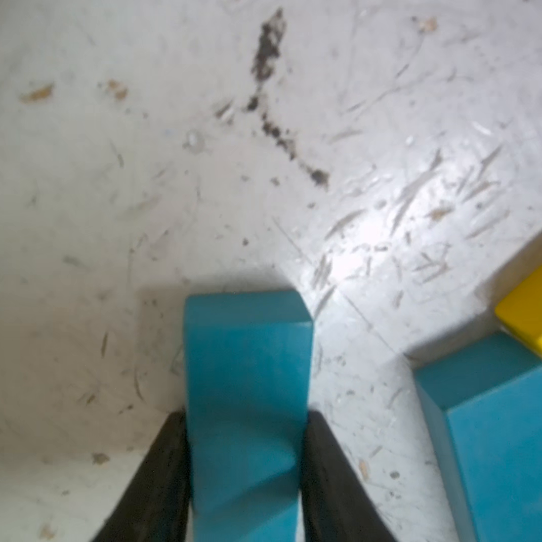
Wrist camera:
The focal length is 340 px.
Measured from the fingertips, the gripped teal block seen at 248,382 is 25 mm away.
